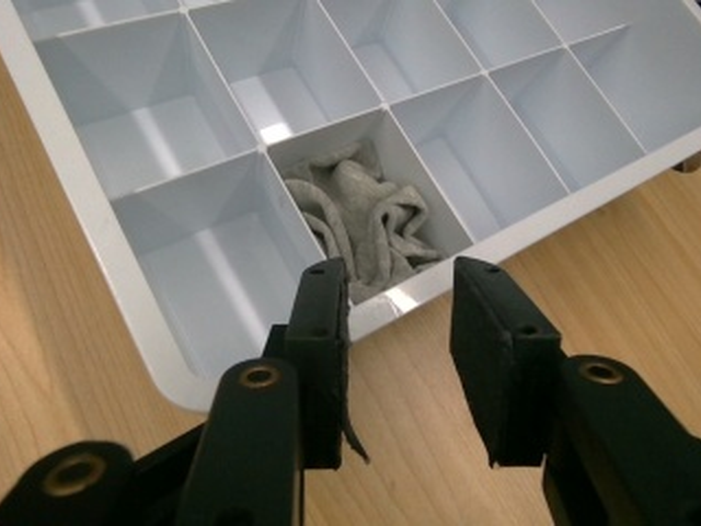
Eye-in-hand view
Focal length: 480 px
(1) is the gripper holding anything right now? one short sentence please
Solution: no, its jaws are open and empty.
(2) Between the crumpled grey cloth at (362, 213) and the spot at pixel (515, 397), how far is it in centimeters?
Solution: Just about 14.5cm.
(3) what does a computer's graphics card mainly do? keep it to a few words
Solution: renders images for the display
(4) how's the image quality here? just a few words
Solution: a bit soft and grainy
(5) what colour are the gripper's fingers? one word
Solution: black
